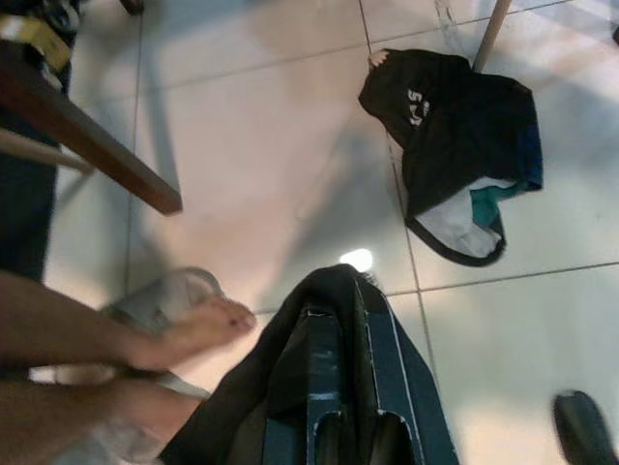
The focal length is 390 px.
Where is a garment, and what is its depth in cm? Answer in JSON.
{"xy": [462, 125], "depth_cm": 70.9}
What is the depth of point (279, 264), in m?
0.713
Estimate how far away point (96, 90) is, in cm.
92.8
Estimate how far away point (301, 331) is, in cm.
8.3
